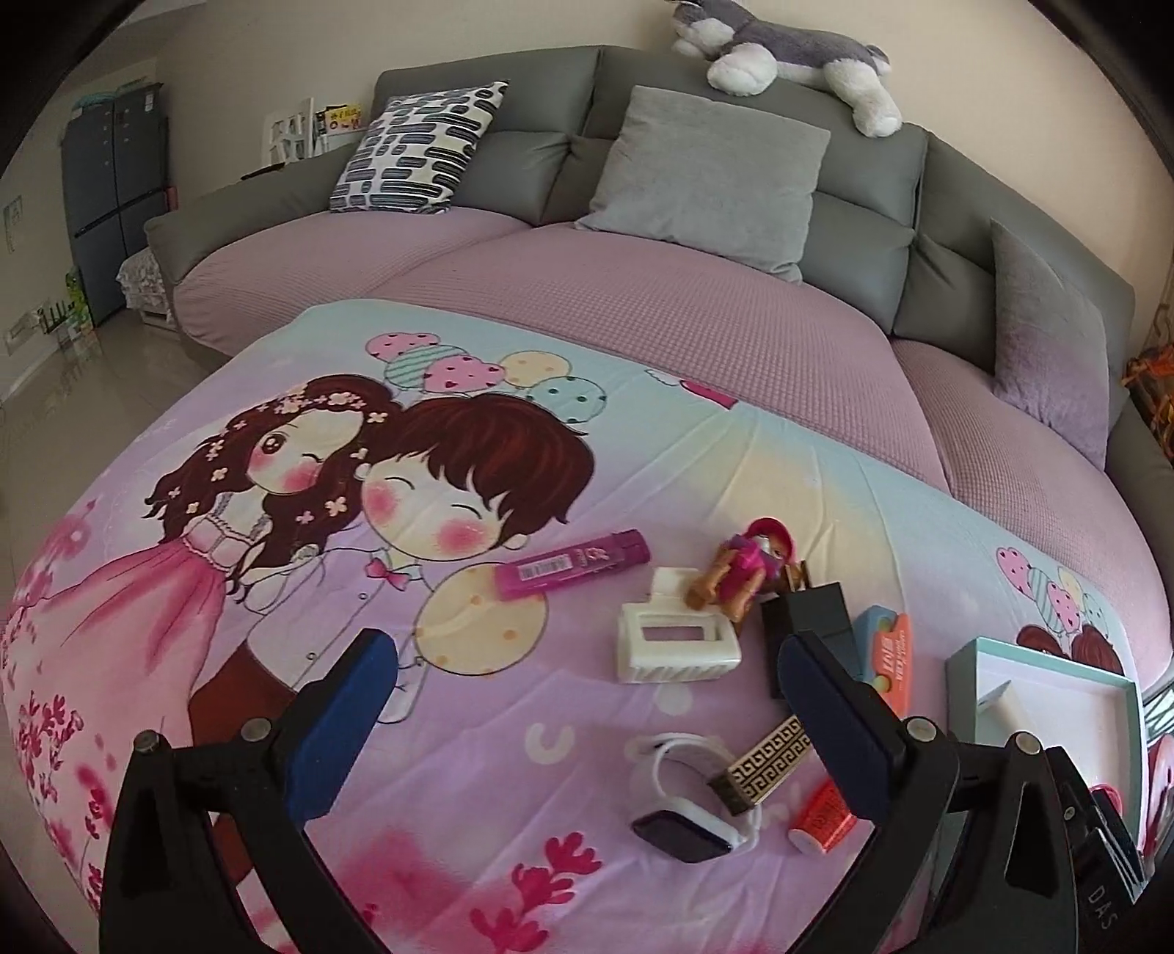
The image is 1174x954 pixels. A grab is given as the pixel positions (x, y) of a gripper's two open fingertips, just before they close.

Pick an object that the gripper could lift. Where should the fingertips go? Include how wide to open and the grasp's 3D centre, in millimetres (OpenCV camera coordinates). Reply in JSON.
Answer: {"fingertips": [[560, 538], [584, 600]], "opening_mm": 40, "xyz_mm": [-7, 33, 234]}

